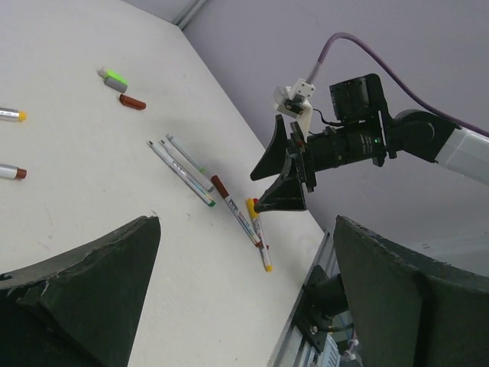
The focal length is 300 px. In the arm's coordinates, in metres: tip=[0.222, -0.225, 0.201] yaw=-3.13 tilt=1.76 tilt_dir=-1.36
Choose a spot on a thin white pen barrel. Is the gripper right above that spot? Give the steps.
Thin white pen barrel: pixel (8, 171)
Going straight down, the gripper lands at: (70, 348)
Offset right in the picture ≈ -0.119 m
Offset up in the picture ≈ 0.100 m
Picture right, in the arm's axes = (cos(yaw), sin(yaw)) = (cos(-3.13), sin(-3.13)) = (-1.000, -0.012)
Picture up, in the arm's axes = (-sin(yaw), cos(yaw)) = (0.012, -1.000)
Move = offset right × picture right + offset up × picture up = -0.119 × (-1.000, -0.012) + 0.100 × (0.012, -1.000) = (0.120, -0.099) m
New position = tip + move = (0.222, -0.225) + (0.120, -0.099) = (0.342, -0.324) m
Distance to move = √(0.120² + (-0.099)²) = 0.156 m
Lined up (within 0.02 m)? 0.156 ≥ 0.02, so no
